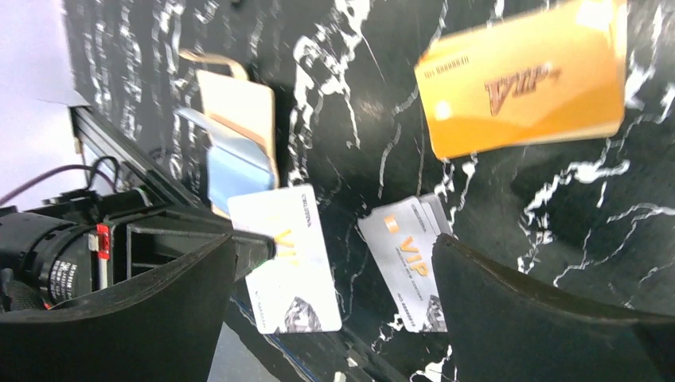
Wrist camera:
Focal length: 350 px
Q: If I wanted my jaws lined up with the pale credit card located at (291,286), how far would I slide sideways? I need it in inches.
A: Left by 1.0 inches
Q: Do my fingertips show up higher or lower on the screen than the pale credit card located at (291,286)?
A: Higher
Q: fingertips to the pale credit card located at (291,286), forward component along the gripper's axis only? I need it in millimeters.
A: 7 millimeters
